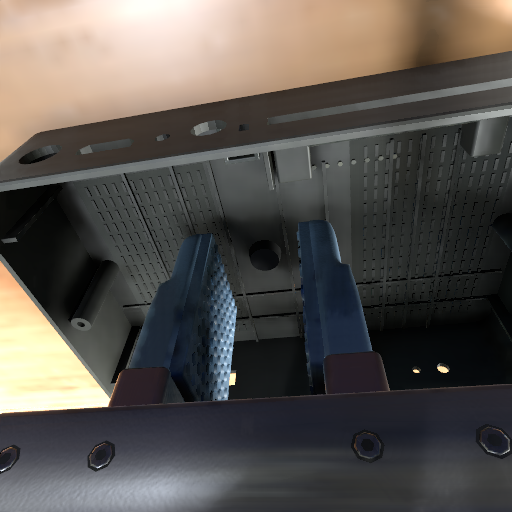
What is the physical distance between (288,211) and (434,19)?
0.065m

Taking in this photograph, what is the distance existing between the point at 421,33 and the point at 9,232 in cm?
12.2

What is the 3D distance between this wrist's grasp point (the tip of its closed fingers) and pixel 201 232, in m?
0.026

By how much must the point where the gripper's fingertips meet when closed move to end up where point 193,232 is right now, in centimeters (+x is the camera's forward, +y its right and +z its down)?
(0.3, -2.5, -1.3)

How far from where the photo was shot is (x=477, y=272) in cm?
14.1

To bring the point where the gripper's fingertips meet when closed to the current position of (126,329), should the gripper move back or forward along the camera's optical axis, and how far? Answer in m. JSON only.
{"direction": "forward", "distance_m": 0.035}

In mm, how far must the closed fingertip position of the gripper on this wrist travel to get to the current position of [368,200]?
42

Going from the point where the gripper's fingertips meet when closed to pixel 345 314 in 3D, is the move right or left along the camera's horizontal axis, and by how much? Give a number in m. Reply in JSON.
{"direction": "right", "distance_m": 0.017}

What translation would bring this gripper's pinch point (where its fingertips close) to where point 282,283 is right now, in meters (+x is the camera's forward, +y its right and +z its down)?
(0.019, 0.008, 0.006)

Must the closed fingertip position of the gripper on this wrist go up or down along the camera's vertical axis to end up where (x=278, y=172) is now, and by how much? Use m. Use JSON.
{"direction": "up", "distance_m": 0.029}

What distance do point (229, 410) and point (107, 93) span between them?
92 mm

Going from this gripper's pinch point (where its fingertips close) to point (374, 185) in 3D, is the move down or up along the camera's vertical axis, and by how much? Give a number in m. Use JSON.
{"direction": "up", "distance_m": 0.027}

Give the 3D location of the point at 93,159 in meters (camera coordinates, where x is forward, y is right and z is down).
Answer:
(0.089, -0.038, -0.023)

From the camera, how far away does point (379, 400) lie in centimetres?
6.2

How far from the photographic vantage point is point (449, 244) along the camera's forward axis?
0.134m

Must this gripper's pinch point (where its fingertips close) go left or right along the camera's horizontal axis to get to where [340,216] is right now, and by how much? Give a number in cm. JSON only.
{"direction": "right", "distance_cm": 2.6}

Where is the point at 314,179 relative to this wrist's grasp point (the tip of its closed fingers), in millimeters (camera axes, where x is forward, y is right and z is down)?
(-11, 16, -29)

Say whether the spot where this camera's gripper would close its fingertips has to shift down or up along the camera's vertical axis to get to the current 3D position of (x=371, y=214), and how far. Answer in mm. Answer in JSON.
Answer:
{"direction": "up", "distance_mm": 19}

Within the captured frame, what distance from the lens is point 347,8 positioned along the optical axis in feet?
0.303

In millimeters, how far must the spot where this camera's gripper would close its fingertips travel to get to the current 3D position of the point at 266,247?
9
